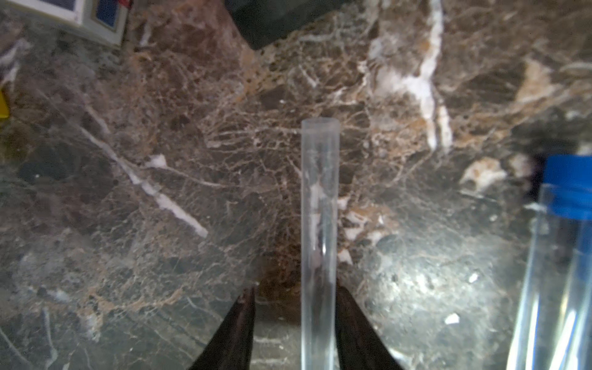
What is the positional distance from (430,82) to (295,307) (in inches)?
4.29

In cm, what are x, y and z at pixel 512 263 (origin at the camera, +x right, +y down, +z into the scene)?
(8.9, 3.2, 8.3)

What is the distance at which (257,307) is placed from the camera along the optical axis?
0.334 ft

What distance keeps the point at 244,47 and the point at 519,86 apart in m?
0.110

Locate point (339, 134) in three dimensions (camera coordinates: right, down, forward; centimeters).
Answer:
(2.1, -1.8, 8.9)

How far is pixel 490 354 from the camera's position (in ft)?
0.287

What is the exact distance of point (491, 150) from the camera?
0.081 metres

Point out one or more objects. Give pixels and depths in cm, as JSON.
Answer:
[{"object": "uncapped test tube", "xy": [319, 224], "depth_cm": 9.2}]

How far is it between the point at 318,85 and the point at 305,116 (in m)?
0.013

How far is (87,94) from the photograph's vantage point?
0.105 m

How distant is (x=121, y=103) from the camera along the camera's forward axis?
0.103 meters

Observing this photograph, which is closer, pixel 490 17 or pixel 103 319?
pixel 490 17

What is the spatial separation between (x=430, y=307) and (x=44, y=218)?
0.203 metres

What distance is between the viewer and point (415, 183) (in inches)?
3.40

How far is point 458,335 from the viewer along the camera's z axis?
89 millimetres

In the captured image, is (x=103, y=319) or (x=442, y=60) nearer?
(x=442, y=60)

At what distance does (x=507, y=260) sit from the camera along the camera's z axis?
0.274ft
